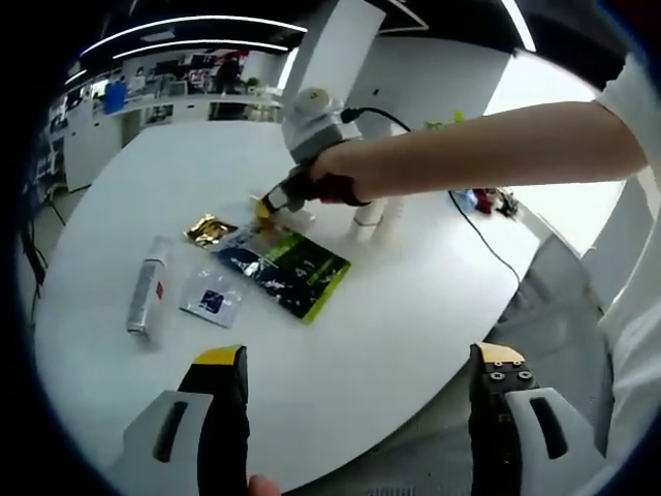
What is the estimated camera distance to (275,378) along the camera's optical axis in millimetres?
157

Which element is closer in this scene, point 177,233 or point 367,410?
point 367,410

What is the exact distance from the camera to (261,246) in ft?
0.87

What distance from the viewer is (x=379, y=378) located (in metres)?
0.19

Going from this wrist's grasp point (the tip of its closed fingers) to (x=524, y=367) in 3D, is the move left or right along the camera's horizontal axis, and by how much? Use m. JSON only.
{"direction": "right", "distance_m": 0.083}

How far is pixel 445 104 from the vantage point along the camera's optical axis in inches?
79.32

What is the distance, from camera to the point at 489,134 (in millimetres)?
129

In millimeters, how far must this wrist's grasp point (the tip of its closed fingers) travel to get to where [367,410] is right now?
97

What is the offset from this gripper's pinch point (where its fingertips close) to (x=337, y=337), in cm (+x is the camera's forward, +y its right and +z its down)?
(8.6, -1.3, 3.3)

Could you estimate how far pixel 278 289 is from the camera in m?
0.23

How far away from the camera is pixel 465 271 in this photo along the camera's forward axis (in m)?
0.41

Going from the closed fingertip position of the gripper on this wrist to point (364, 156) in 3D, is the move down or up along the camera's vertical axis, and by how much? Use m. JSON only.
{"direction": "up", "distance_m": 0.139}

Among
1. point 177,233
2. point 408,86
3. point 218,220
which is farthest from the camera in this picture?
point 408,86

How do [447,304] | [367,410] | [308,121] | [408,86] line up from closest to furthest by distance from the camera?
[367,410] → [308,121] → [447,304] → [408,86]

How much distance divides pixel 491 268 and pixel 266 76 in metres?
5.74

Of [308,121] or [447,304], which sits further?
[447,304]

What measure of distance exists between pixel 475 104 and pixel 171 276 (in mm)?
2842

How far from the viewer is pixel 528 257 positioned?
28.37 inches

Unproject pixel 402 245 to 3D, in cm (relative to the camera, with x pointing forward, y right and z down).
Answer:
(39.1, 9.1, -1.7)

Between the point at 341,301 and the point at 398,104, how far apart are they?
3.10 m

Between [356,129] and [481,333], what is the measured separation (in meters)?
0.34

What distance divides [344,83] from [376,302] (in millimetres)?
2997

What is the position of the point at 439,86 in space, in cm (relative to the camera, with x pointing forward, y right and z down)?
(196.5, 108.5, -209.9)

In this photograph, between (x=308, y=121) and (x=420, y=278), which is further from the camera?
(x=420, y=278)

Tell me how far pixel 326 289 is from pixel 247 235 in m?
0.13

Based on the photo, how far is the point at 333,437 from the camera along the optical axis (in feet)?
0.43

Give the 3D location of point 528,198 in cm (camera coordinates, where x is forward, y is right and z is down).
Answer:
(160.6, 175.4, -55.5)
